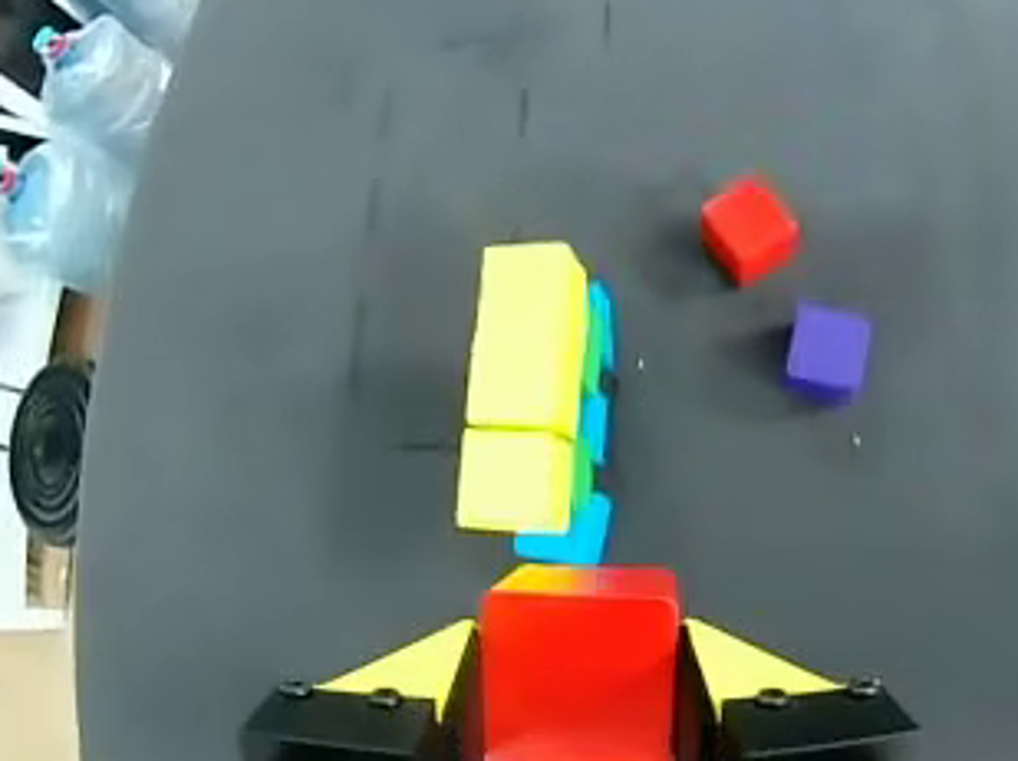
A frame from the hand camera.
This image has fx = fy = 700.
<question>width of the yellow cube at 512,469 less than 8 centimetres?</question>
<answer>yes</answer>
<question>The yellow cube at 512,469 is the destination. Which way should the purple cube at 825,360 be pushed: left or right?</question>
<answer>left</answer>
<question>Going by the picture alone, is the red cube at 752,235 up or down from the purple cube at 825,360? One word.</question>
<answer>up</answer>
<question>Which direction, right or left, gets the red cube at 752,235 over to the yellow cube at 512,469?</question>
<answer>left</answer>
